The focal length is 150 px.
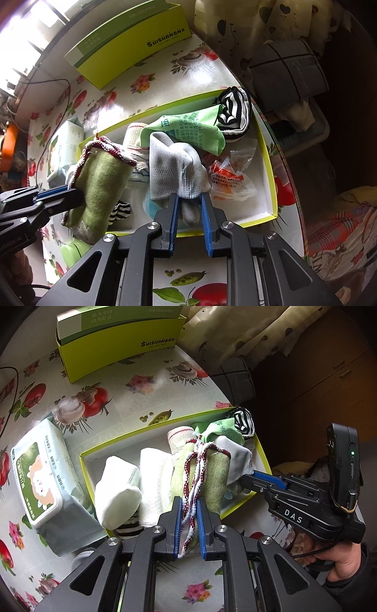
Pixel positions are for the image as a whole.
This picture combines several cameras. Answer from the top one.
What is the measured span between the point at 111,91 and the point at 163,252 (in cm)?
34.0

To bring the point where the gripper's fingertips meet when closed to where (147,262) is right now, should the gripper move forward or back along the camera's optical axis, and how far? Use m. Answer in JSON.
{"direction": "back", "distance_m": 0.078}

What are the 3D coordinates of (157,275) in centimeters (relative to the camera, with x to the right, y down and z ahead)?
(-4.5, 16.9, 15.8)

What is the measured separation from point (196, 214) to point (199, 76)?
0.693 feet

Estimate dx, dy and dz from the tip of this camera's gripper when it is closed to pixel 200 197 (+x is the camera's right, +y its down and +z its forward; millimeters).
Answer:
(9, -6, -12)

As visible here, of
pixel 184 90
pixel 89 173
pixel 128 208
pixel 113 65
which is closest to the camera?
pixel 89 173

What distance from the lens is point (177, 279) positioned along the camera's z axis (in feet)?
0.492

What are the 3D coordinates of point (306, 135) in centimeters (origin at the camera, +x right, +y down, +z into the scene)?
(44.8, -9.3, 41.0)

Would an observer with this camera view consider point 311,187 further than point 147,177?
Yes

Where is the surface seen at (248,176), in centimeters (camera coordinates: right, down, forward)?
(6.6, 1.8, 14.9)

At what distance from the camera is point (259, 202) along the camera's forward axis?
0.148 metres

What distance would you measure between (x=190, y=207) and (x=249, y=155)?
7.9 centimetres

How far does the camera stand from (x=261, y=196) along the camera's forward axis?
148mm

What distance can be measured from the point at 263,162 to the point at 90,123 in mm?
339

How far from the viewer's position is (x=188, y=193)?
4.54 inches

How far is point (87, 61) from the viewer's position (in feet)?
0.675

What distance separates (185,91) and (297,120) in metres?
0.416

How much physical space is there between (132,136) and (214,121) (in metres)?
0.096

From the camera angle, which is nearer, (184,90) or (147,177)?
(147,177)

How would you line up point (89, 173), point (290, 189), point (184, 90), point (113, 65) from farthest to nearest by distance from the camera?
point (113, 65), point (184, 90), point (290, 189), point (89, 173)

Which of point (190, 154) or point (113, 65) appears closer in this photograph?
point (190, 154)

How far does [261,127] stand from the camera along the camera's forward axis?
0.164m

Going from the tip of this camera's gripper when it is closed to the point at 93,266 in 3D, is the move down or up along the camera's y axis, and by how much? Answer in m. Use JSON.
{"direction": "down", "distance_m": 0.017}

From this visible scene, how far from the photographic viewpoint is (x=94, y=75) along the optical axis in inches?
9.79

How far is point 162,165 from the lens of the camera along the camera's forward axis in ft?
0.400

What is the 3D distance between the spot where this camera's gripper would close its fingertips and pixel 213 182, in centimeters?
3.0

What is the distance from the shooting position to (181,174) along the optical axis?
117mm
